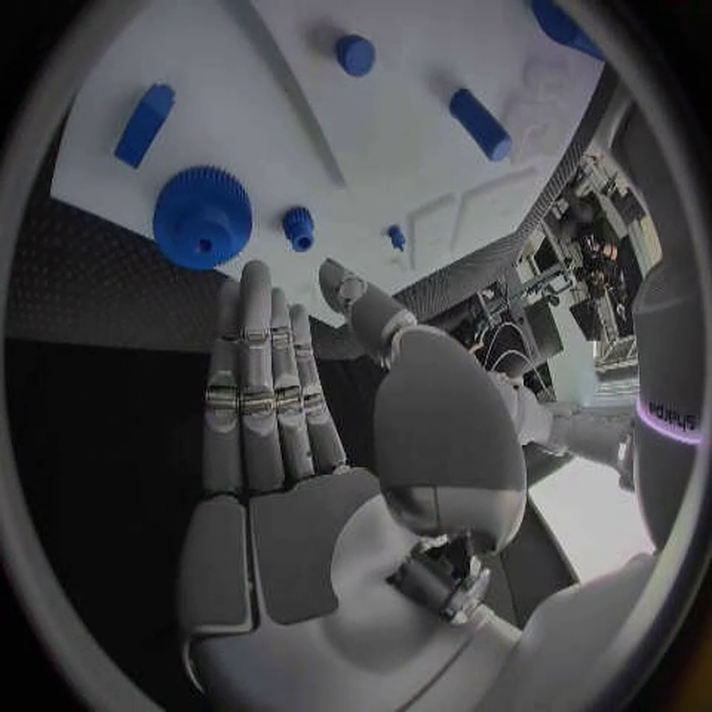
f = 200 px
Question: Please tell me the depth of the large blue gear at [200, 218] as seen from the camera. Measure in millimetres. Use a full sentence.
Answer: The large blue gear at [200, 218] has a depth from the camera of 78 millimetres.

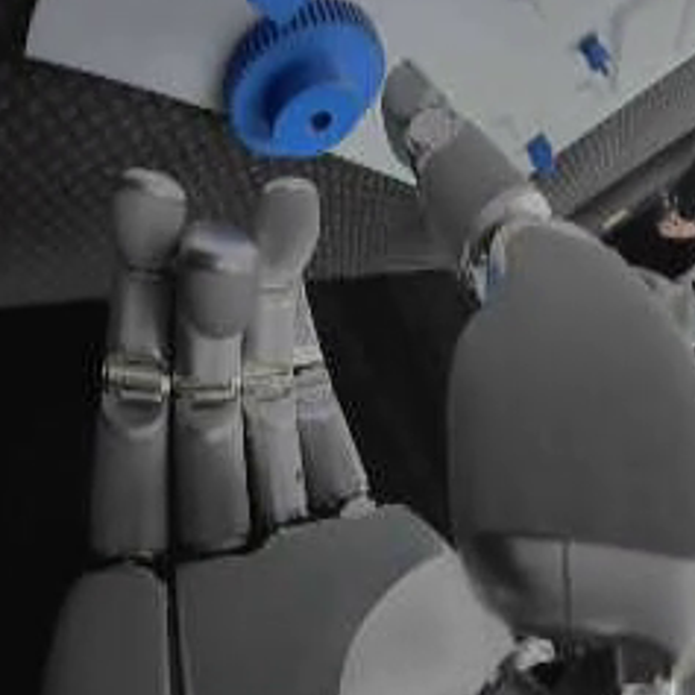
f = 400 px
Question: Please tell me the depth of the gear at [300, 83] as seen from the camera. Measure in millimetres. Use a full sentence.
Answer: The gear at [300, 83] has a depth from the camera of 116 millimetres.

